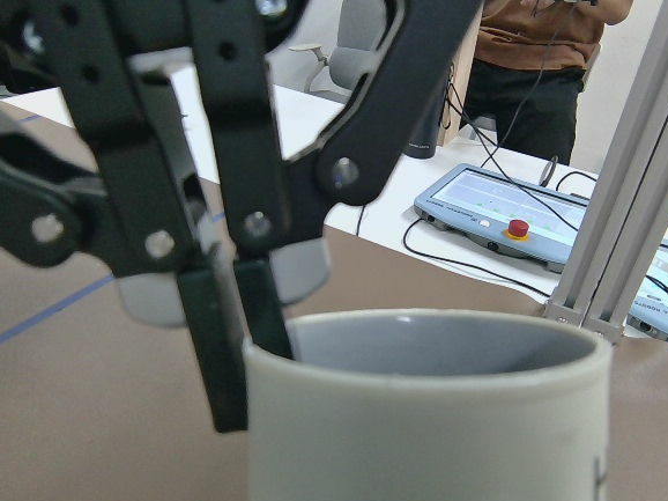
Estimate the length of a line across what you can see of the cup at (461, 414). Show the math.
True size ≈ 6.8 cm
Edge pixels: (250, 414), (607, 414)
Apparent size = 607 - 250 = 357 px
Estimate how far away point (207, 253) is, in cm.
10.2
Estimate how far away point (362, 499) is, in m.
0.087
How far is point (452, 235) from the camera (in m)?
0.837
